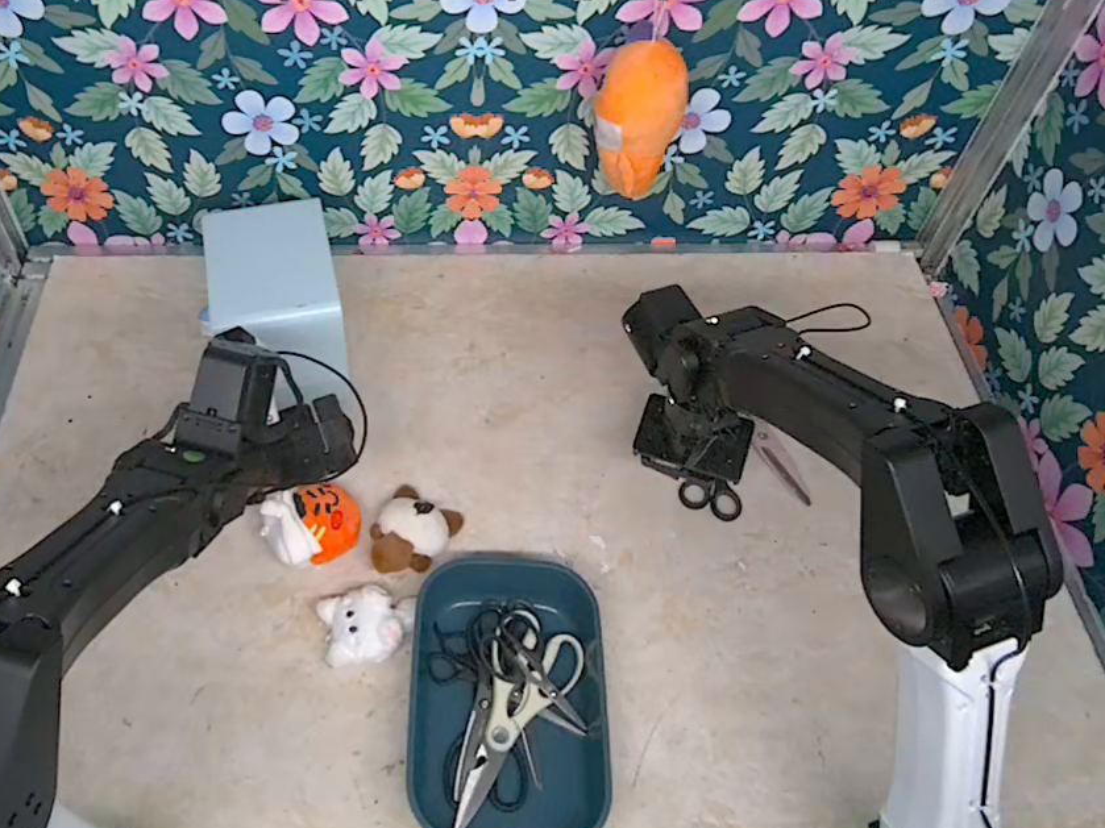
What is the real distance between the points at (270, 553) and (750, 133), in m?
0.729
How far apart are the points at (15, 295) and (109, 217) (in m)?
0.154
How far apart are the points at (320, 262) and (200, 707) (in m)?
0.442
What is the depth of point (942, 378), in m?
1.111
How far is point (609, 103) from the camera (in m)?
0.989
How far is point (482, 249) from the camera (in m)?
1.260
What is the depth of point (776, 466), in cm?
102.6
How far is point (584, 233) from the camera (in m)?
1.249
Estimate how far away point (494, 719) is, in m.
0.840
